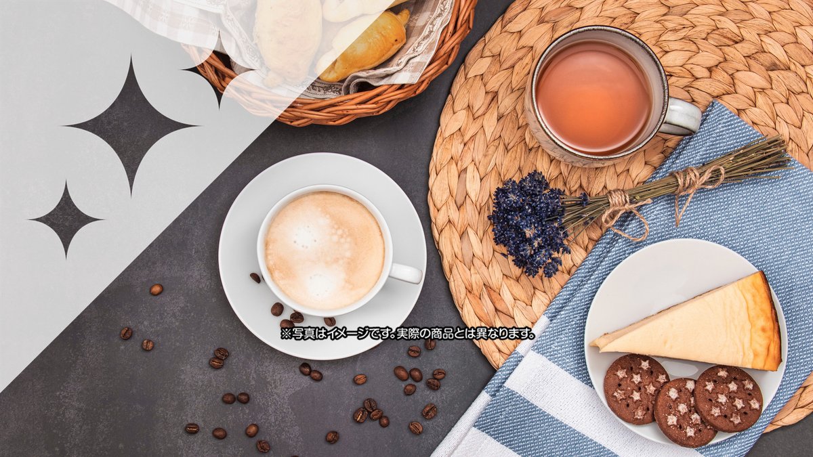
What's the minimum gripper opening that fits around the white ceramic plate at [263, 298]? Round it.
Answer: Roughly 0.15 metres.
Could you tell me the width of the white coffee cup at [385, 270]? Round it.
Answer: Roughly 0.09 metres.
What's the ceramic mug at [653, 74]'s width? Round it.
Answer: Roughly 0.09 metres.
Jaw opening for the cappuccino cup at [326, 251]? Round it.
Answer: Roughly 0.10 metres.
How long is the dried lavender bunch at [569, 214], as best you can tell? Round it.
Answer: Roughly 0.22 metres.
The dried lavender bunch at [569, 214] to the cappuccino cup at [326, 251], how far? Round it.
Answer: Roughly 0.18 metres.
